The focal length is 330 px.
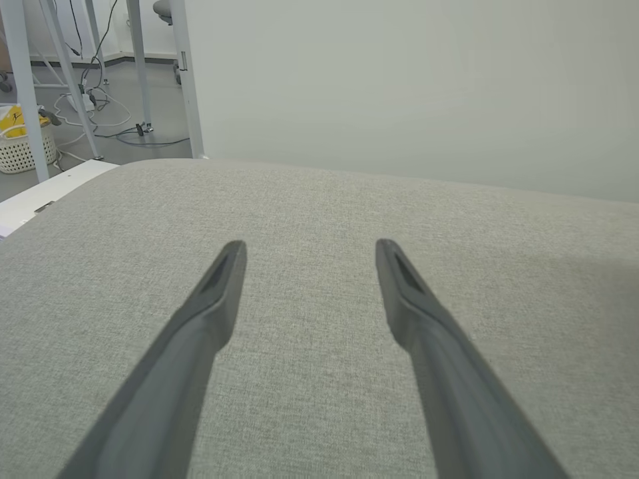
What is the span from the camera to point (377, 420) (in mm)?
184

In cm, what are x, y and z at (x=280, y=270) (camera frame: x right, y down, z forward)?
(-3.2, 2.5, 26.3)

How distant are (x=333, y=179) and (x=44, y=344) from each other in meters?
0.328

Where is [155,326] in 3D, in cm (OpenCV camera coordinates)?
(-11.2, 6.0, 21.5)

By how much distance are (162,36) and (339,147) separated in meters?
2.583

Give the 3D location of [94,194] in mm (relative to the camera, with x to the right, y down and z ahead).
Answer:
(-263, -53, 357)

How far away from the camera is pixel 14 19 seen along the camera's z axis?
2.248ft

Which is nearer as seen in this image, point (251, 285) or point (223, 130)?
point (251, 285)

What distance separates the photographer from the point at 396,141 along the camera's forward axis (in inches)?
25.25

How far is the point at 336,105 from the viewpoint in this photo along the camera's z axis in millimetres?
613

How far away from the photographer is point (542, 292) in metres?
0.267

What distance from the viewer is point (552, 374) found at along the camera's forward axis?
0.212 meters

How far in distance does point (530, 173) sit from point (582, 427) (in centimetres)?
57.7

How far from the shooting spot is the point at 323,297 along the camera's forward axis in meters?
0.245

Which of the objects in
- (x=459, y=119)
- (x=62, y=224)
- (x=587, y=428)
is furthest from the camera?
(x=459, y=119)

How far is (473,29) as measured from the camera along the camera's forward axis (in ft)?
1.681

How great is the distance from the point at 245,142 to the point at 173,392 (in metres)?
0.683

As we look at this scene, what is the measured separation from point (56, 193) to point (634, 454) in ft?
3.101

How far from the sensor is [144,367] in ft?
0.203

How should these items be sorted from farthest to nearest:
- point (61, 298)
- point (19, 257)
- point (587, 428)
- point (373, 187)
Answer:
point (373, 187)
point (19, 257)
point (61, 298)
point (587, 428)

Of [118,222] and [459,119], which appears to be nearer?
[118,222]

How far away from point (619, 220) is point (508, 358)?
0.294m
